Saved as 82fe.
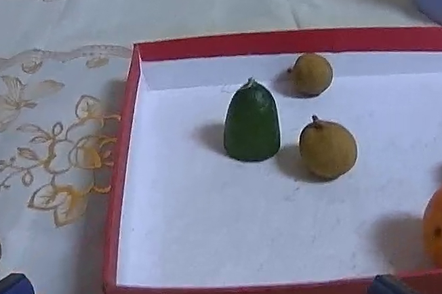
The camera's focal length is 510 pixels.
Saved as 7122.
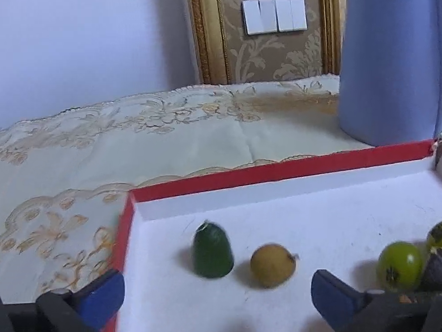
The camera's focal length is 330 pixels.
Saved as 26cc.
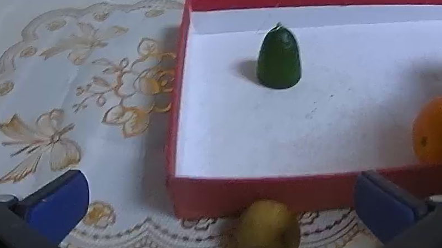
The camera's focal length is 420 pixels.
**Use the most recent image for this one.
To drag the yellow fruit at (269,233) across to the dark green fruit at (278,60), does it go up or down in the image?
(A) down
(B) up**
(B) up

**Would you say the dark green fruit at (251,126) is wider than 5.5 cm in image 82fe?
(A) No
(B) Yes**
(A) No

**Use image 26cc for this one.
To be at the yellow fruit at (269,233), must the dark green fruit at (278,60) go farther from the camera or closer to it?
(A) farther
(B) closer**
(B) closer

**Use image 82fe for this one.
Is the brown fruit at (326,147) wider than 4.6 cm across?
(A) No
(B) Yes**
(A) No

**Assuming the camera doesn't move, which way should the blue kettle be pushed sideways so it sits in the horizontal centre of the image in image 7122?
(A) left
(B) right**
(A) left

